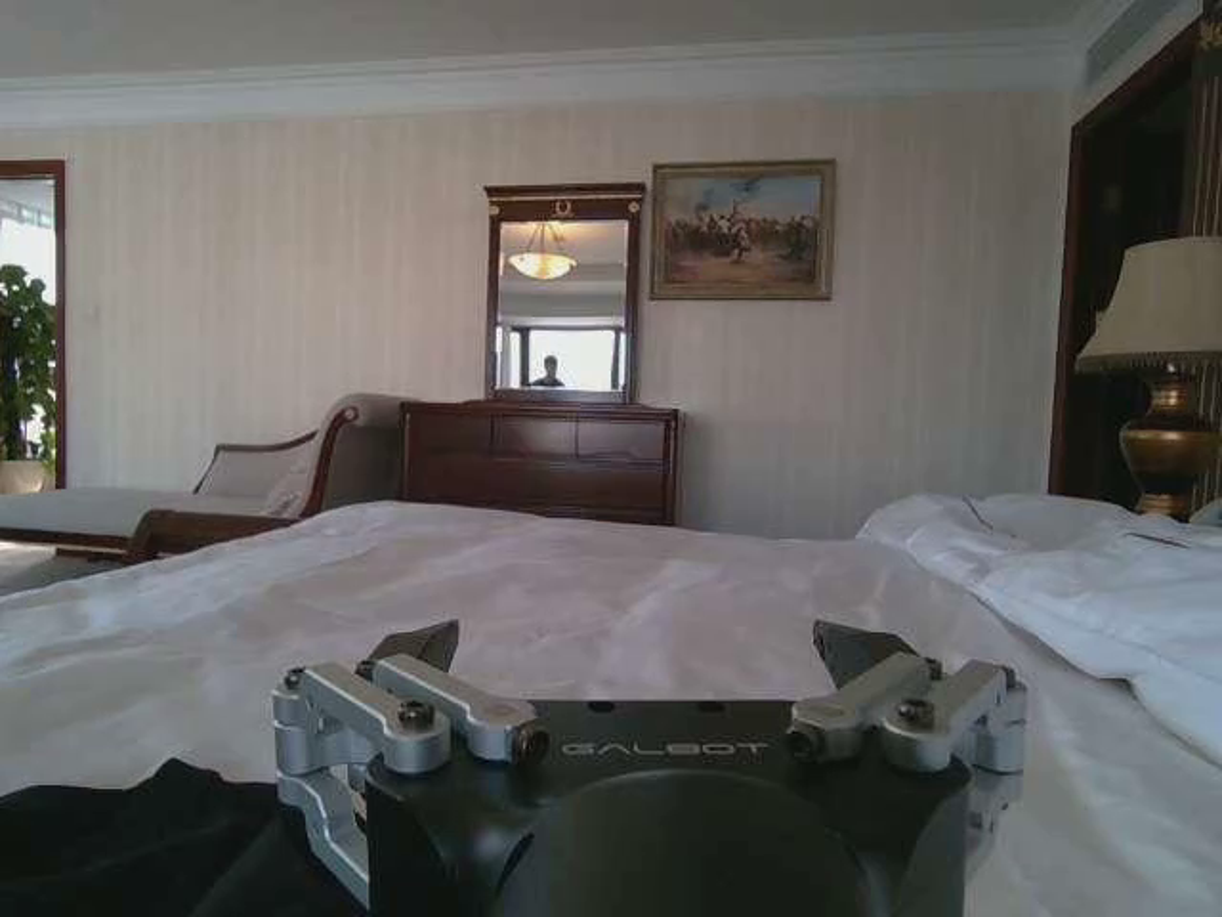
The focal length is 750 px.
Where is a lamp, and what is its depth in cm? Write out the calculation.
Pixel: (537, 262)
Edge pixels: (528, 241), (562, 275)
Span in the image = √((562 - 528)² + (275 - 241)²) = 48 px
True span ≈ 22.1 cm
Depth = focal length × true span / span in the image = 750 × 22.1 / 48 = 345.3 cm
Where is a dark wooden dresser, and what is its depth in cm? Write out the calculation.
Pixel: (548, 459)
Edge pixels: (406, 448), (677, 467)
Span in the image = √((677 - 406)² + (467 - 448)²) = 272 px
True span ≈ 112.1 cm
Depth = focal length × true span / span in the image = 750 × 112.1 / 272 = 309.1 cm
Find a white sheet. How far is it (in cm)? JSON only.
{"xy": [138, 667], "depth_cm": 53.1}
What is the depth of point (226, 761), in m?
0.41
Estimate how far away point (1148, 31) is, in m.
2.53
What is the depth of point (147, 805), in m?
0.36
